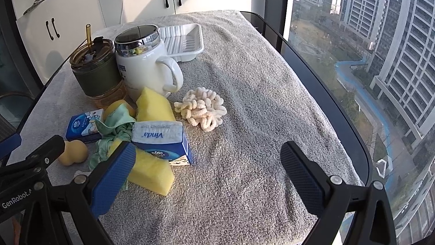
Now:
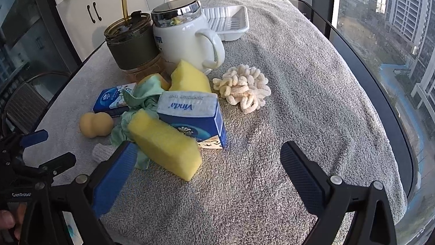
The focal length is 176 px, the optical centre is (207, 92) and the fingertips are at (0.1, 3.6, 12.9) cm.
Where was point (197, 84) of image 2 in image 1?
[162, 111]
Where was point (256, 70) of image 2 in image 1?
[212, 93]
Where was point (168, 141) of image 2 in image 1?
[146, 165]
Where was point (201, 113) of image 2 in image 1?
[171, 140]
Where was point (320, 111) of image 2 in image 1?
[273, 123]
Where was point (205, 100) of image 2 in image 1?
[172, 128]
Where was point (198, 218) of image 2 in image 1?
[181, 226]
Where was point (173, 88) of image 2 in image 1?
[141, 115]
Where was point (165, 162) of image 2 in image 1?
[144, 182]
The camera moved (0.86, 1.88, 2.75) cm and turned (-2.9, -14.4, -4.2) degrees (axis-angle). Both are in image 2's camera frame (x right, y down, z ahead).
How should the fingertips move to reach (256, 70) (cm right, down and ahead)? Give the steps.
Match in image 1: (212, 93)
Lens distortion: small
Without the rotation = (212, 93) rotated by (2.9, 14.4, 4.2) degrees = (258, 86)
Shift in y = 86 - 70 = 16 px
Pixels from centre = 86 - 92 = -6 px
Depth = (focal length * move down - pixels from centre * move ahead) / shift = (176 * 1.88 - (-6) * 2.75) / 16 = (330.88 - (-16.5)) / 16 = 347.38 / 16 = 21.7 cm
Right of the camera = (x - centre x) * depth / focal length = (256 - 207) * 21.7 / 176 = 6.0 cm
Down from the camera = (y - centre y) * depth / focal length = (70 - 92) * 21.7 / 176 = -2.7 cm
Offset = (right, down, depth) - fingertips = (6.0, -2.7, 21.7) - (0.1, 3.6, 12.9) = (5.9, -6.3, 8.8) cm
Between the fingers? no
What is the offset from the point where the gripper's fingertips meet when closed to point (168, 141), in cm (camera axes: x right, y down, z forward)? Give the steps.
Match in image 1: (146, 165)
Lens distortion: too large to triangulate
Estimated depth ~ 14.3 cm
Right of the camera ~ -3.3 cm
Down from the camera ~ 4.2 cm
Offset = (right, down, depth) - fingertips = (-3.3, 4.2, 14.3) - (0.1, 3.6, 12.9) = (-3.4, 0.6, 1.4) cm
Between the fingers? maybe
